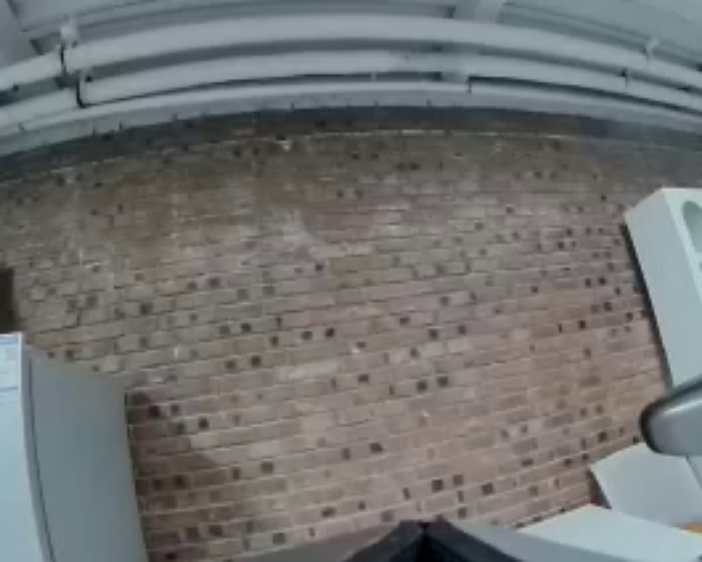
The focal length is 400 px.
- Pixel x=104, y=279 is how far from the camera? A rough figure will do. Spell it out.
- five feet
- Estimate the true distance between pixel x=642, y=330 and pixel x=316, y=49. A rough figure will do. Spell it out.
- six feet
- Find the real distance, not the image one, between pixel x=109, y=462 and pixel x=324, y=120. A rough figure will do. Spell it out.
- five feet
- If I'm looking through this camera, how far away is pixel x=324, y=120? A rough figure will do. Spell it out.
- five feet
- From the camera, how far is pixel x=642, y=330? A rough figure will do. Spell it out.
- five feet
